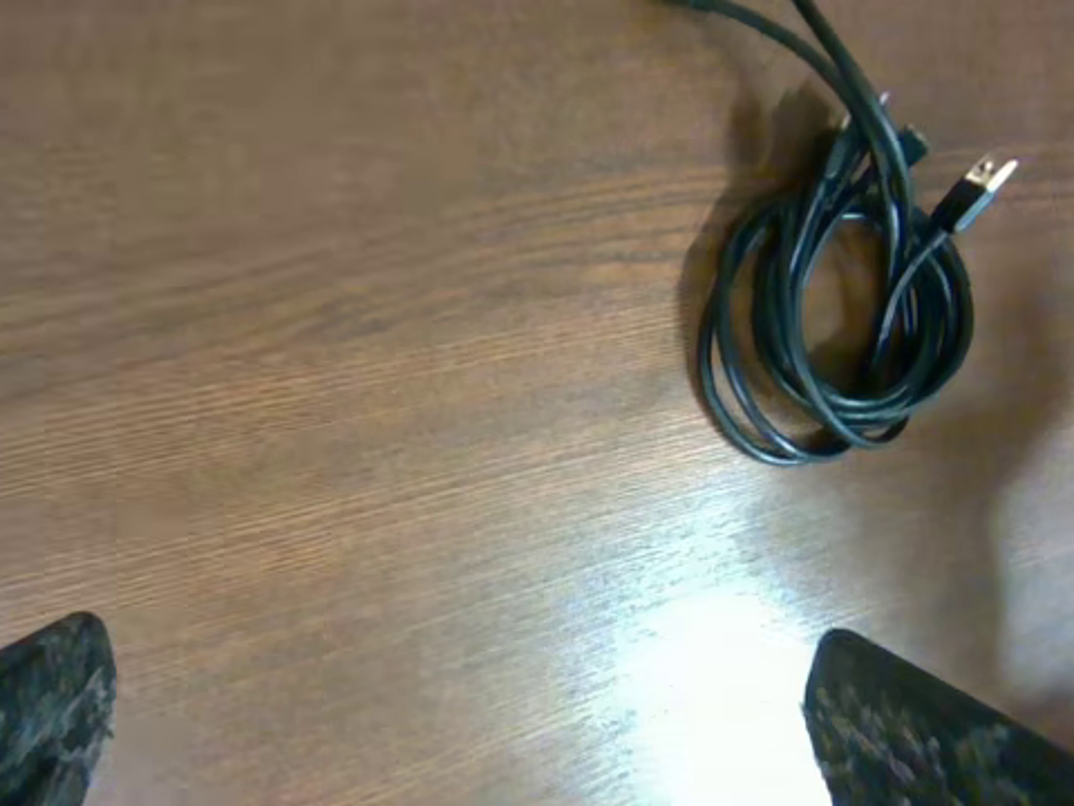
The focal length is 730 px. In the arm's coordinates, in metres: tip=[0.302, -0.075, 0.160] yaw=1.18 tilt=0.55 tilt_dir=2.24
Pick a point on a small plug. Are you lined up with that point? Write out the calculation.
Small plug: at (969, 198)
Going straight down, the gripper lands at: (336, 504)
Offset right in the image ≈ 0.254 m
Offset up in the image ≈ 0.123 m
Image right, in the arm's axes = (cos(yaw), sin(yaw)) = (cos(1.18), sin(1.18)) = (0.381, 0.925)
Image up, in the arm's axes = (-sin(yaw), cos(yaw)) = (-0.925, 0.381)
Move = offset right × image right + offset up × image up = 0.254 × (0.381, 0.925) + 0.123 × (-0.925, 0.381) = (-0.017, 0.282) m
New position = tip + move = (0.302, -0.075) + (-0.017, 0.282) = (0.285, 0.207) m
Length of the move = √((-0.017)² + 0.282²) = 0.283 m
Lined up (within 0.02 m)? 0.283 ≥ 0.02, so no
